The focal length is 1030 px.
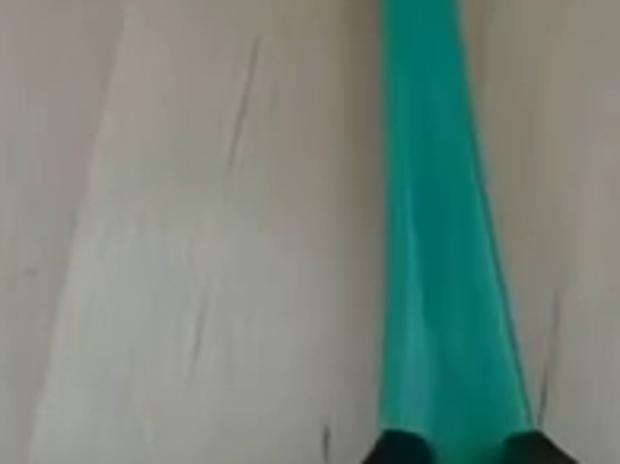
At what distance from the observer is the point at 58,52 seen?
10.3 cm

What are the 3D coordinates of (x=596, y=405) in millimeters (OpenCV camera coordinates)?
(25, 15, 89)

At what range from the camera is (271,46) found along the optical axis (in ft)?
0.333

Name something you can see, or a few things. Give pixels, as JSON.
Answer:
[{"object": "teal handle", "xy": [453, 376]}]

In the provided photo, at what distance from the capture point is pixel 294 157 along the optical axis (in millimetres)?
98

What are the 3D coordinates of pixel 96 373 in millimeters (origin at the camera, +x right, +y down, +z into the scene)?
(-19, 13, 93)

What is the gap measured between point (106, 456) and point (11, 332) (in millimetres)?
15

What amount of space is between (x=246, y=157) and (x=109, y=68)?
0.017m

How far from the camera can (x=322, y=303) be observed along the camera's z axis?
9.3cm

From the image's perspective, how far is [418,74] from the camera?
9.7 cm

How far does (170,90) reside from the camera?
3.98 inches

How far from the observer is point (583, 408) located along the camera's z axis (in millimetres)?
89

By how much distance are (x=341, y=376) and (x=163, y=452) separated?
1.7 cm

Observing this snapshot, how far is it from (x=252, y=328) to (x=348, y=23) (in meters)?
0.031

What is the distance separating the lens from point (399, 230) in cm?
9.2
